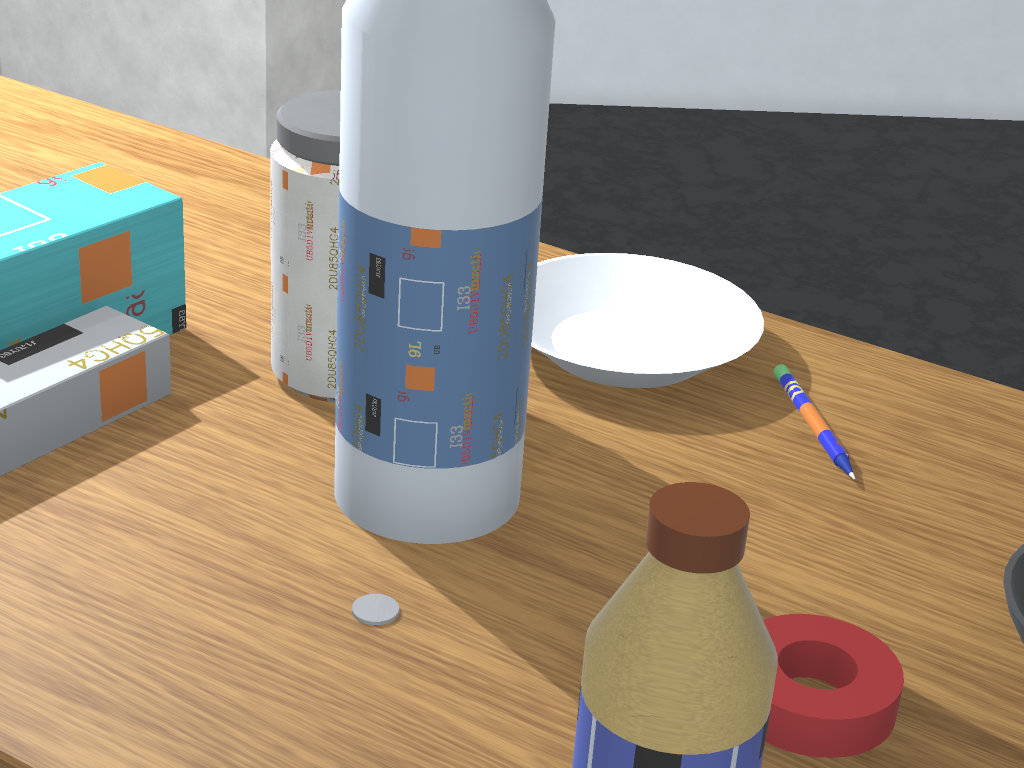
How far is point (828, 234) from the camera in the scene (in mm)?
3174

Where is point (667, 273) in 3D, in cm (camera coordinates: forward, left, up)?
(103.9, -9.0, 6.4)

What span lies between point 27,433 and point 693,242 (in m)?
2.339

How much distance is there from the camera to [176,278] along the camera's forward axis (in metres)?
0.965

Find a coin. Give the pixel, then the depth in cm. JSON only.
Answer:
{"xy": [375, 609], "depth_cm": 76.7}

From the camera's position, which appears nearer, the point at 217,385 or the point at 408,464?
the point at 408,464

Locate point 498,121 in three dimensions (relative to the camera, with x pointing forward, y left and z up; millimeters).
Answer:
(725, 5, 106)

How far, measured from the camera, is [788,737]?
2.303 ft

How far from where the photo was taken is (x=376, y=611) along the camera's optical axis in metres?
0.765

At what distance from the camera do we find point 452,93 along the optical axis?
71.4cm

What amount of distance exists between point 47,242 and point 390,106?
9.81 inches

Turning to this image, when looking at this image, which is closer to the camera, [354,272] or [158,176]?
[354,272]

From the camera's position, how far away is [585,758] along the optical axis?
0.568m

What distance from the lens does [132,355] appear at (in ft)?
2.913

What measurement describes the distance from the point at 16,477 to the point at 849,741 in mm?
402

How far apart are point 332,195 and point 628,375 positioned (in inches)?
7.11

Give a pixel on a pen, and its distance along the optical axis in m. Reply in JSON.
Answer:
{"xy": [813, 419], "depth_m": 0.924}

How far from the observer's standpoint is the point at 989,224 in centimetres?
325.8

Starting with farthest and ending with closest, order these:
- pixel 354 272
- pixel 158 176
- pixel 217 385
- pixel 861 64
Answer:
1. pixel 861 64
2. pixel 158 176
3. pixel 217 385
4. pixel 354 272
